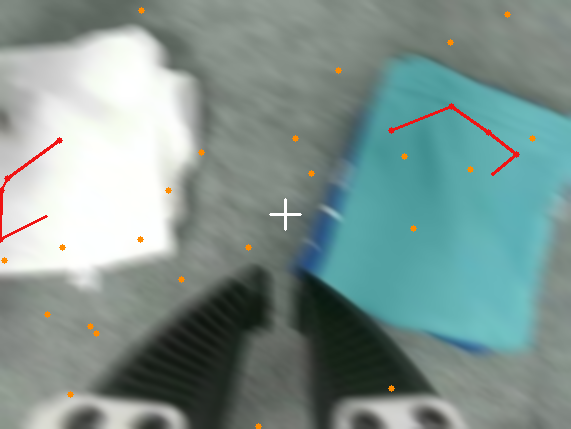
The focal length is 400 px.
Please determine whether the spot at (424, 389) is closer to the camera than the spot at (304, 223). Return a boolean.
True
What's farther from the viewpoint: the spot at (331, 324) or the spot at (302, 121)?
The spot at (302, 121)
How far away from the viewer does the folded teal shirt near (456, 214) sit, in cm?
26.4 centimetres
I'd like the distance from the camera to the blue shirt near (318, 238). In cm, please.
27.9 centimetres
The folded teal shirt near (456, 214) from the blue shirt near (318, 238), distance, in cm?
9.2 centimetres
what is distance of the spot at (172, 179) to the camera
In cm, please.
28.2 centimetres
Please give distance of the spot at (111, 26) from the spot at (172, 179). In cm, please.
11.0 centimetres
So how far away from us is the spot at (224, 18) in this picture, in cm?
28.3 centimetres
